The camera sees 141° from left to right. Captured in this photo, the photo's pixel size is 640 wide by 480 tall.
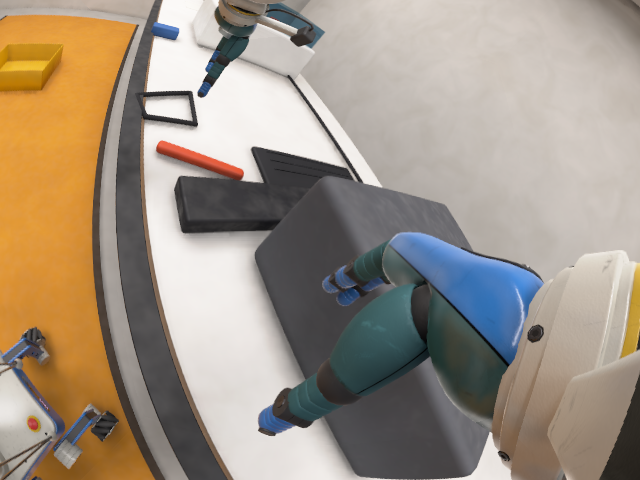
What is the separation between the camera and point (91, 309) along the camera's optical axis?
2.476 feet

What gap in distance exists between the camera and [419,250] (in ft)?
0.328

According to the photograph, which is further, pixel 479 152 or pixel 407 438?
pixel 479 152

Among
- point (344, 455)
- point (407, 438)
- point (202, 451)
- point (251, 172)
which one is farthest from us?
point (251, 172)

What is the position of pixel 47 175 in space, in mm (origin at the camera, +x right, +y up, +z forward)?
(-1434, 339, 800)

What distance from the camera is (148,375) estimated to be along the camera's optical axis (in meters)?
0.258

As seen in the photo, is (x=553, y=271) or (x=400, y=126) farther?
(x=400, y=126)

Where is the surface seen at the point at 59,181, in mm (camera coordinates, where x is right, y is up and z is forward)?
(-1357, 305, 848)

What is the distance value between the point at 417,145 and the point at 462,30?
132.8cm

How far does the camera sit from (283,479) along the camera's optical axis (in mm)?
283

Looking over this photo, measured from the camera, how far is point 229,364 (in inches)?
14.02

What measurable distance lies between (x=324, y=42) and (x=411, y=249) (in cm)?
379.4

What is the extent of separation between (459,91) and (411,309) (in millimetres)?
2491

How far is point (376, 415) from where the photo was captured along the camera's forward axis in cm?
30.9

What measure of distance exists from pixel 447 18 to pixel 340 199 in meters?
2.839

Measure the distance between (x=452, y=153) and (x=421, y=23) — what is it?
152.2 centimetres

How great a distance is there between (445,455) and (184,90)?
104.3 centimetres

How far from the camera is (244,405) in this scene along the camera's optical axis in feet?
1.084

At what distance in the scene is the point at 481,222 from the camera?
1819mm

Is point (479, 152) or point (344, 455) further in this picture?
point (479, 152)

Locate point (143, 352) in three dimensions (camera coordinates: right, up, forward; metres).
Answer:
(-0.236, -0.150, 0.271)

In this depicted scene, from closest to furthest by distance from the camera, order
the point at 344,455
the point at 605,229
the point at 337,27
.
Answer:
the point at 344,455 → the point at 605,229 → the point at 337,27

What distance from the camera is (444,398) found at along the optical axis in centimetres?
25.5
